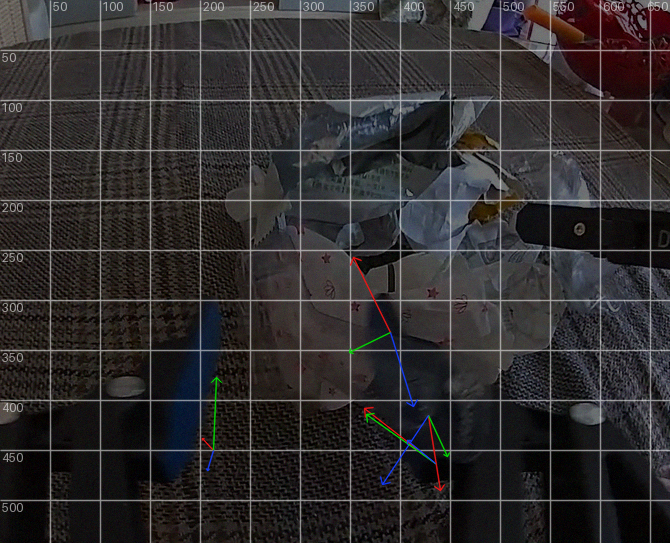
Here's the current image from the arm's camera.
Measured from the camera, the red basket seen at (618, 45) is 40 cm away.
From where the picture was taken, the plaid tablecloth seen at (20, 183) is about 21 cm away.
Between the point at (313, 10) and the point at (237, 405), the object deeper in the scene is the point at (313, 10).
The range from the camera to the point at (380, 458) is 16 cm.
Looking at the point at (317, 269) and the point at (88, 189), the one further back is the point at (88, 189).
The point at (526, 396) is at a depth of 18 cm.
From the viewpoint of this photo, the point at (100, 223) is 21 cm away.
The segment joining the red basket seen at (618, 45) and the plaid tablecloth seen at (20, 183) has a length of 64 cm.
